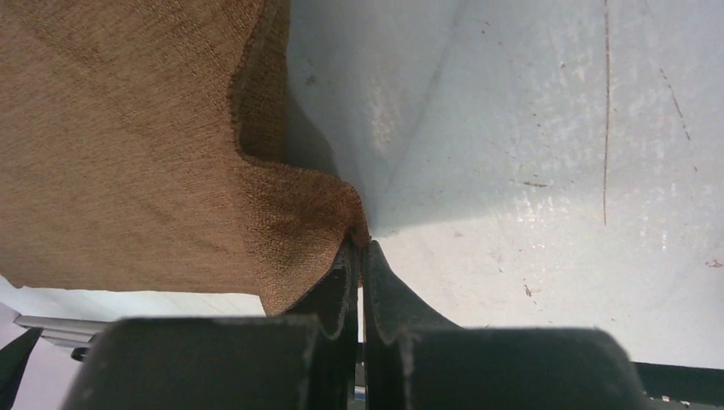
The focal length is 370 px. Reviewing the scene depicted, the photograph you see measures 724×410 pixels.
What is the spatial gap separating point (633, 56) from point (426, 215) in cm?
7.7

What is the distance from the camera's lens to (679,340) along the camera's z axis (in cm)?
14.6

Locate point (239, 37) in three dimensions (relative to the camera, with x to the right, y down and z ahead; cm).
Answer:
(-3.7, -4.9, 10.6)

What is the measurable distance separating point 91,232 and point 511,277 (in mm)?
254

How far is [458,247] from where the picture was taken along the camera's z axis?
0.478ft

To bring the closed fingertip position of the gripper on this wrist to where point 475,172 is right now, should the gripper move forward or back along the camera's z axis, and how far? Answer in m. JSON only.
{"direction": "back", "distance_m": 0.031}

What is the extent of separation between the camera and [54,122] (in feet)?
0.535

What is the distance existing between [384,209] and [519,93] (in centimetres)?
6.5

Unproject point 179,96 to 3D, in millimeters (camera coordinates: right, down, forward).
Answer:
(-65, -38, 129)

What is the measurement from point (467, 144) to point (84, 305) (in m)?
0.430

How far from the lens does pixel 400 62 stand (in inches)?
3.93

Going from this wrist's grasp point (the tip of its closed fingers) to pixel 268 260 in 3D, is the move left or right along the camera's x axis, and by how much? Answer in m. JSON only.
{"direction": "left", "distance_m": 0.039}

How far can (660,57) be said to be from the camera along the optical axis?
82 millimetres

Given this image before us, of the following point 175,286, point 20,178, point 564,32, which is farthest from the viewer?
point 175,286

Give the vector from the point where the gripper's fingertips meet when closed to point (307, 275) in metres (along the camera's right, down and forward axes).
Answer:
(-0.025, 0.015, 0.019)

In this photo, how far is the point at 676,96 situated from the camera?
0.086m

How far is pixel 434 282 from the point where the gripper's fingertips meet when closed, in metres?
0.042

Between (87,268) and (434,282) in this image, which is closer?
(434,282)

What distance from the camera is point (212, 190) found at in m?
0.163

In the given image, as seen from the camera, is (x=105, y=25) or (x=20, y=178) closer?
(x=105, y=25)

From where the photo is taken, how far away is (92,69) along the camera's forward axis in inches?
5.20

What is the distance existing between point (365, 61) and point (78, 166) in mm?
167

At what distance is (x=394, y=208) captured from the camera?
5.55 inches

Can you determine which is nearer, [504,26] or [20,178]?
[504,26]

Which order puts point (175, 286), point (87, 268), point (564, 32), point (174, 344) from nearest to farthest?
point (174, 344)
point (564, 32)
point (175, 286)
point (87, 268)

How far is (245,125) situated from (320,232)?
0.051m

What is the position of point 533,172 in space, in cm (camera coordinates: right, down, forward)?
(5.1, -1.0, 11.2)
